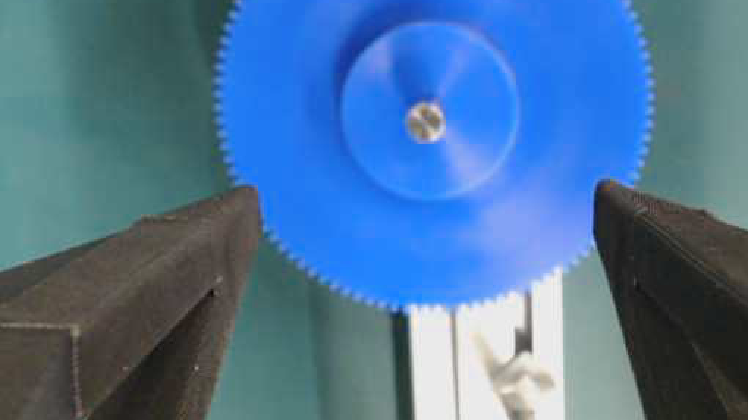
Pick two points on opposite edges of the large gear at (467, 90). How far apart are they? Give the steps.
True size: about 15.2 cm
Opposite edges: (217, 118), (648, 71)
Apparent size = sqrt((648 - 217)^2 + (118 - 71)^2) = 434 px
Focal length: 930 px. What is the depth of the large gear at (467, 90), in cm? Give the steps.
Depth = focal length * true size / apparent size = 930 * 15.2 / 434 = 32.6 cm
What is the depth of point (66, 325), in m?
0.10
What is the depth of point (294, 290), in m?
0.40
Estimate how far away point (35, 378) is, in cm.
8.9
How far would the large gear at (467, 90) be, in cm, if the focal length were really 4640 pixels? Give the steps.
Depth = focal length * true size / apparent size = 4640 * 15.2 / 434 = 162.5 cm
